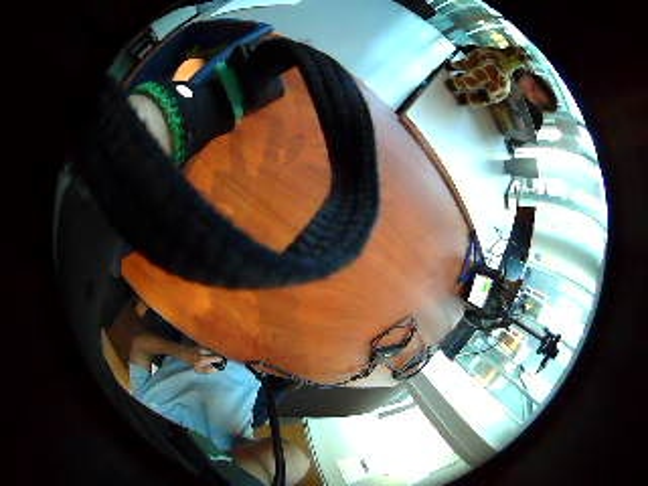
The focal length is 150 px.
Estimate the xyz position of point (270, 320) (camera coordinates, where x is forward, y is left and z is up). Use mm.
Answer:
(252, 110, -163)

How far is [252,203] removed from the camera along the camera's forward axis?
0.204 m

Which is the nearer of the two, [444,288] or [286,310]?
[286,310]

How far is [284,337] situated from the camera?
0.267m

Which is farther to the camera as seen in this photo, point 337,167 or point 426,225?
point 426,225

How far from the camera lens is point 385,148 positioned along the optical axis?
236mm

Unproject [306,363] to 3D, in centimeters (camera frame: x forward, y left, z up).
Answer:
(29.9, 5.4, -31.7)

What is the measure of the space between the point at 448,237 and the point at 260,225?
1.378 ft

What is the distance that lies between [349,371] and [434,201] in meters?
0.509

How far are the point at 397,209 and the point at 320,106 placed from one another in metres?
0.220

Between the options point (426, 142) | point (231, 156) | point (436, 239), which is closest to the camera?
point (231, 156)

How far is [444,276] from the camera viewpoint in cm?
35.4

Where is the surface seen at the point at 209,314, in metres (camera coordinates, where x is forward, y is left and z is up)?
(0.220, 0.227, -0.154)

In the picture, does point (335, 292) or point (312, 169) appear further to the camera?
point (335, 292)

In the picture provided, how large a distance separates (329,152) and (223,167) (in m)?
0.158

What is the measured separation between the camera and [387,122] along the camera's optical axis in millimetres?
226

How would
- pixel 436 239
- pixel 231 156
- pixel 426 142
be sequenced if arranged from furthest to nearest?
1. pixel 436 239
2. pixel 426 142
3. pixel 231 156

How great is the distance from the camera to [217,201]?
19.0 cm

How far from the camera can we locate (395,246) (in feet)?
0.928

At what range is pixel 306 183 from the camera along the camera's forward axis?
21.7cm

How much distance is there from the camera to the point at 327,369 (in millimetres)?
322

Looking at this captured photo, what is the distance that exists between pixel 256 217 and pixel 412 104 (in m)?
0.354

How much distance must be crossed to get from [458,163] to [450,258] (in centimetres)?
24.8
